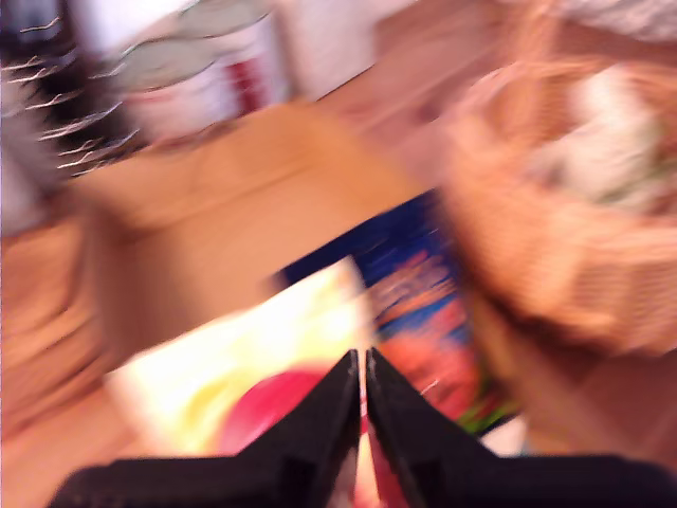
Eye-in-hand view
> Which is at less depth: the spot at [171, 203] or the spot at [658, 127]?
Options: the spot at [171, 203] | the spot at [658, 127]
the spot at [658, 127]
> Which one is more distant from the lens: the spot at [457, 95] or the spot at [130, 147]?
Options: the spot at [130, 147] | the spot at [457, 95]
the spot at [457, 95]
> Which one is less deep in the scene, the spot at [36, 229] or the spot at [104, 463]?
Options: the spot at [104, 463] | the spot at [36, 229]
the spot at [104, 463]
